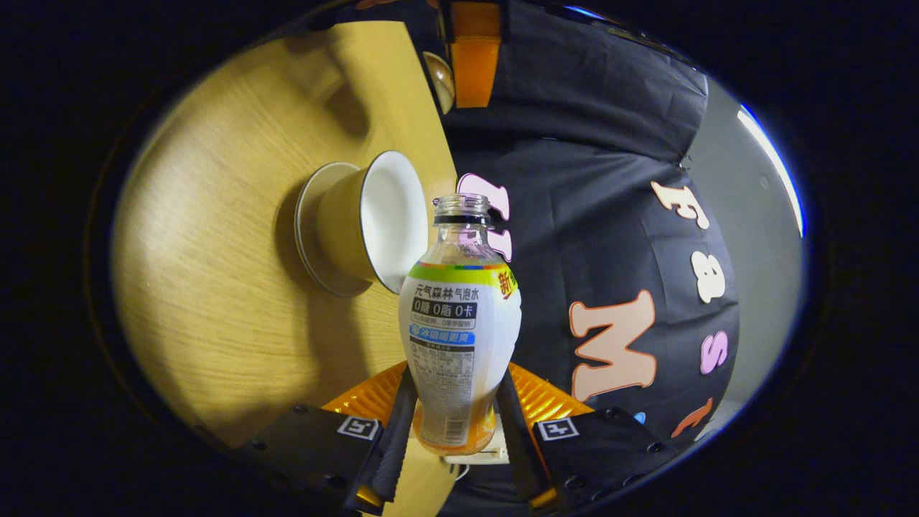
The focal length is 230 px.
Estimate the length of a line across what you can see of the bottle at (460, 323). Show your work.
Actual size ~ 5.2 cm
Edge pixels: (406, 326), (521, 321)
Size in pixels = sqrt((521 - 406)**2 + (326 - 321)**2) = 115 px
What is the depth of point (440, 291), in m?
0.09
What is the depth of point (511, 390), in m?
0.10
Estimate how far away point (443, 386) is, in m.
0.10
